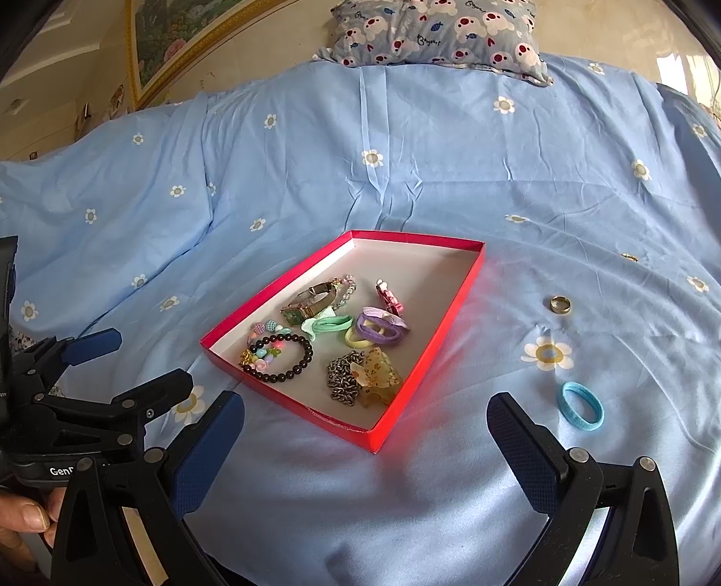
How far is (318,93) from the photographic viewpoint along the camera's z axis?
587mm

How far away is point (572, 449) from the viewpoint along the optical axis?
57 mm

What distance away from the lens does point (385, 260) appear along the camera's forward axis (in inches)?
15.67

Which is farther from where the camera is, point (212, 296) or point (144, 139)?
point (144, 139)

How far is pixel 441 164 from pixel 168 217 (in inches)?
29.46

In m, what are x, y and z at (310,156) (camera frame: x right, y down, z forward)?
(-0.120, -0.330, 0.637)

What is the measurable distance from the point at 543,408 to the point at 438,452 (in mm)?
79

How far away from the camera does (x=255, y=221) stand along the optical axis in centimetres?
70.6

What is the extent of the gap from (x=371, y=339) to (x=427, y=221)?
11.66 inches

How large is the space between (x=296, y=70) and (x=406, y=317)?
0.77m

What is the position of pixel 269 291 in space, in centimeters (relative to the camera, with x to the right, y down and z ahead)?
(-10.9, -0.2, 33.8)

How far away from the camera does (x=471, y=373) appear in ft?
0.66

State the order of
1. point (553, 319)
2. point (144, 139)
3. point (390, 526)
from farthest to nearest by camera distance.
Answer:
point (144, 139) → point (553, 319) → point (390, 526)

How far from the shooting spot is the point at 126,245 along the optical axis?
583 mm

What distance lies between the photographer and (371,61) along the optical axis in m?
0.56

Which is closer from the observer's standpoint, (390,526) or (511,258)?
(390,526)

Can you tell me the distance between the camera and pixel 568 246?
0.32m

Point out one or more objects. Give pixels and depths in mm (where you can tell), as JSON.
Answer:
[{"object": "painting", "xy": [178, 37]}, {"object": "bedspread", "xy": [452, 174], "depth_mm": 537}]
